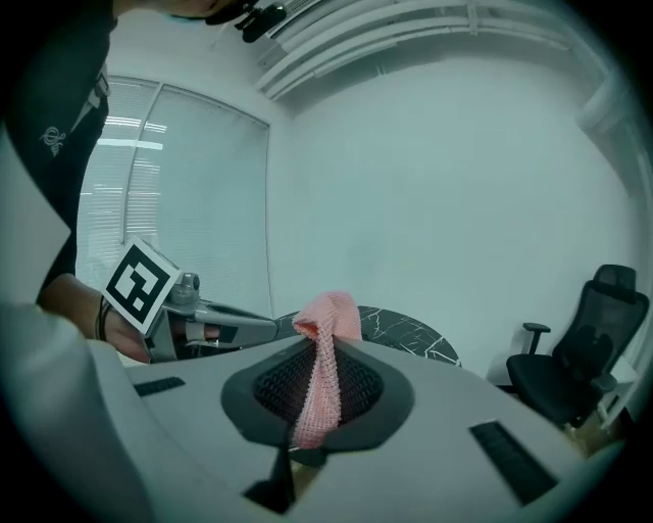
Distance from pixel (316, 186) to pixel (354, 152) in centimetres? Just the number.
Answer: 41
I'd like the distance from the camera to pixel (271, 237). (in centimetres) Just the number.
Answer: 139
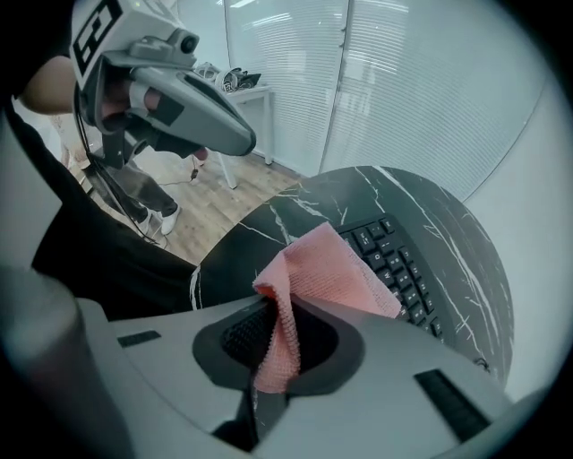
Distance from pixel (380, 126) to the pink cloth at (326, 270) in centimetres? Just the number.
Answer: 101
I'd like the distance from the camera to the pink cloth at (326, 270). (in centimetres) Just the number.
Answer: 12
